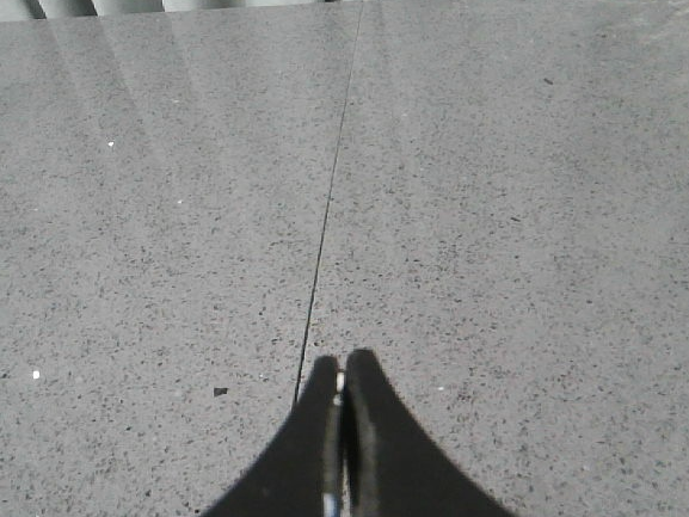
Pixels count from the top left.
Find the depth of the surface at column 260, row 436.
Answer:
Roughly 290 millimetres from the viewpoint.
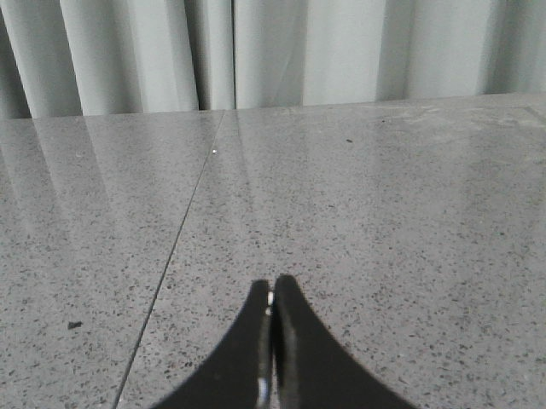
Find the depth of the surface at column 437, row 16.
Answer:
Roughly 635 millimetres from the viewpoint.
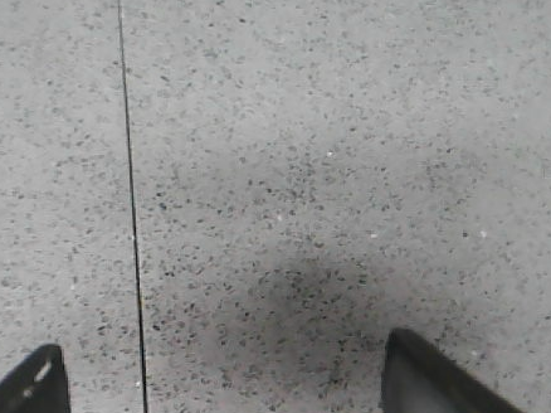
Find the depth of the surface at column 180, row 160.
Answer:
Roughly 289 millimetres from the viewpoint.
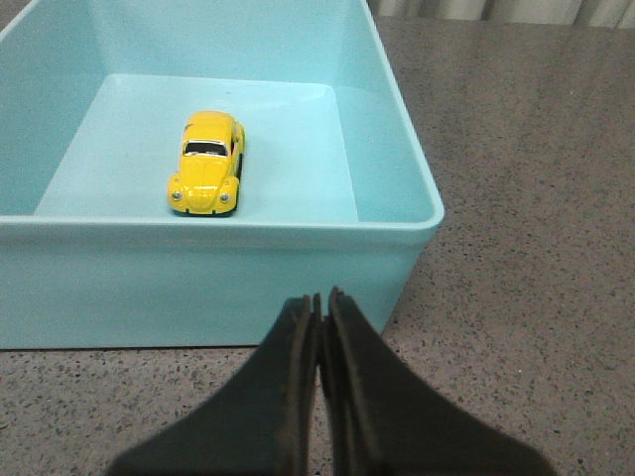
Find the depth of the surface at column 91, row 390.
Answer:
Roughly 243 millimetres from the viewpoint.
